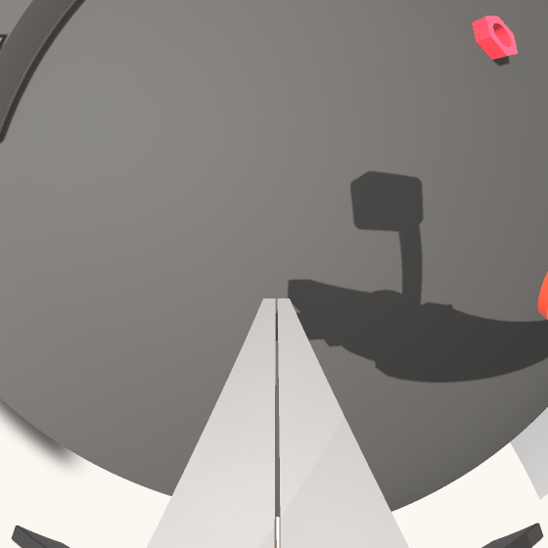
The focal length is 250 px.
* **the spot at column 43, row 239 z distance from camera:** 14.0 centimetres.
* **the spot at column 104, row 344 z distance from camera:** 18.3 centimetres.
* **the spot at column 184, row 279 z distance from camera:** 15.6 centimetres.
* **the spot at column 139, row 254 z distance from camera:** 14.8 centimetres.
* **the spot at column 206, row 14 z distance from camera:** 8.5 centimetres.
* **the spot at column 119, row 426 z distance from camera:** 24.6 centimetres.
